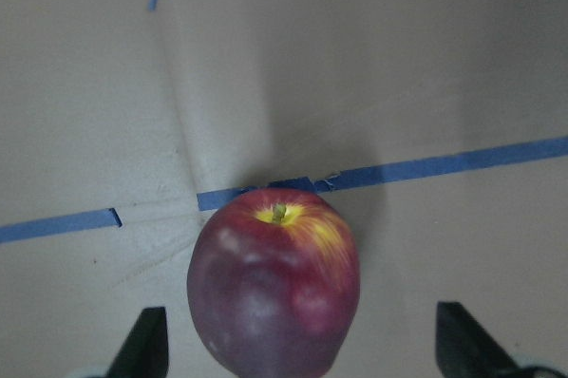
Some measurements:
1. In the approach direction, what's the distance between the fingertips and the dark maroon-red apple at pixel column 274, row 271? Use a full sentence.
The gripper's remaining advance to be level with the dark maroon-red apple at pixel column 274, row 271 is 12 mm.
